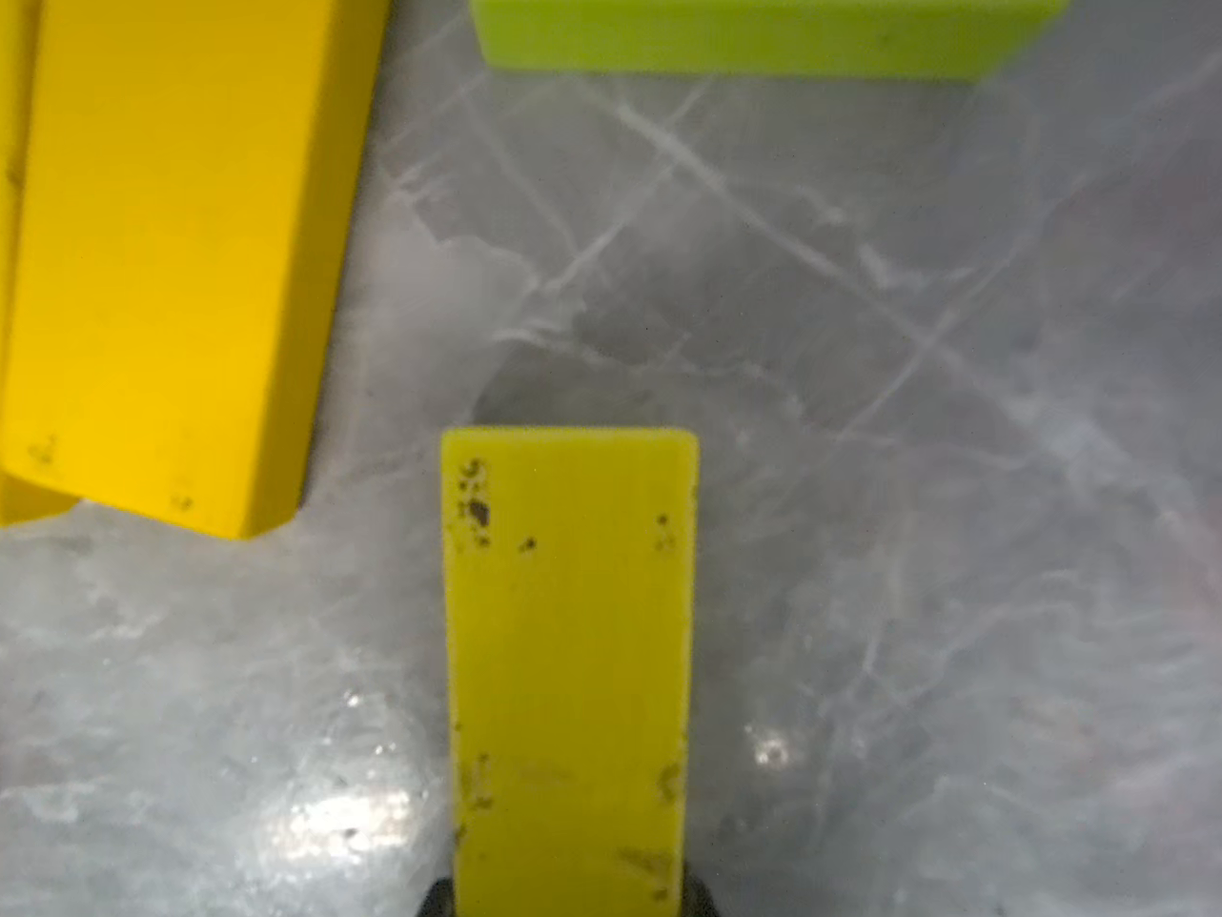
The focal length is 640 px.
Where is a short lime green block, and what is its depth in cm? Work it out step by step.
Position in the image: (760, 33)
Edges: (479, 36), (1033, 36)
Size in the image = 1033 − 479 = 554 px
True size ≈ 6.0 cm
Depth = focal length × true size / size in the image = 640 × 6.0 / 554 = 6.9 cm
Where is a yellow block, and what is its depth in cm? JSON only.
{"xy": [200, 101], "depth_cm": 6.7}
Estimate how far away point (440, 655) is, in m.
0.093
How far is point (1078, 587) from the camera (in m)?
0.089
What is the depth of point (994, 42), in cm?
7.0
